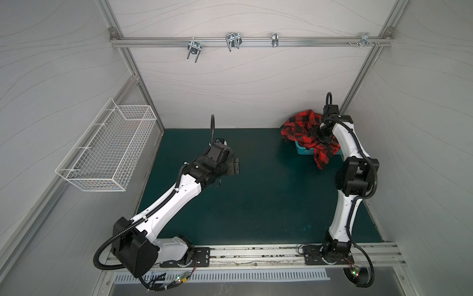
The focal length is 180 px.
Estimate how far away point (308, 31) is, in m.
0.82
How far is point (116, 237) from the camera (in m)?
0.38
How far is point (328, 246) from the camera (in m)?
0.67
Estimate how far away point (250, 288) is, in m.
0.70
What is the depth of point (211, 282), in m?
0.71
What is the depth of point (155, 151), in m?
1.18
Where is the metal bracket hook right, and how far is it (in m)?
(365, 39), 0.787 m
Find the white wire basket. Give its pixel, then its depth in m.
(98, 158), 0.675 m
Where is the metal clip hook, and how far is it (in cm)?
(275, 42), 80.3 cm
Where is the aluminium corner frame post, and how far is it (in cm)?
(114, 32), 78.6 cm
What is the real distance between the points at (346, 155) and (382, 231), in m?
0.57
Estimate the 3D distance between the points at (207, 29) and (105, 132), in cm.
60.6
